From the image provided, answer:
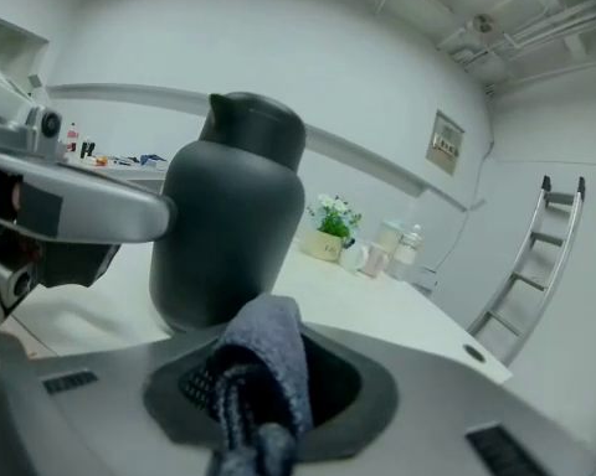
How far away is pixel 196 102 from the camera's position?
1301mm

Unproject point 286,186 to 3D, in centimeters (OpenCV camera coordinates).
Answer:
(-0.9, -4.0, 14.0)

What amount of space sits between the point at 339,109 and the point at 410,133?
717mm

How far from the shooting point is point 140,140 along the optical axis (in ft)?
4.315

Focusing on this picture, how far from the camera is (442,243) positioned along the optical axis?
6.182ft

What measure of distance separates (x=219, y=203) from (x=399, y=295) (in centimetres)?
55.5

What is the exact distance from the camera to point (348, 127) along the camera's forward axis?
4.688ft

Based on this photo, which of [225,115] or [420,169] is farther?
[420,169]

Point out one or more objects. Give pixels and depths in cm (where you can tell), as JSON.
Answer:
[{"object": "kettle", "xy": [229, 212], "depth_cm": 12.4}, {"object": "cloth", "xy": [257, 386]}]

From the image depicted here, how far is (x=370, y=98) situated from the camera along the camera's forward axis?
1379 mm

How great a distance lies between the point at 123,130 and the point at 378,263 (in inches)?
94.59

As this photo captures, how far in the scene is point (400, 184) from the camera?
175.8cm

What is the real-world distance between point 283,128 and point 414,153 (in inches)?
76.48

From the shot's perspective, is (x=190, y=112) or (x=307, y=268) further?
(x=190, y=112)

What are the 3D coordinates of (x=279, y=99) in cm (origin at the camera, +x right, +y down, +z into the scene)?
(-11.7, -111.7, 129.6)

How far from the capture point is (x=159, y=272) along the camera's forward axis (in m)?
0.139

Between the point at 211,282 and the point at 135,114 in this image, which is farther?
the point at 135,114

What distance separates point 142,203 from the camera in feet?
0.258
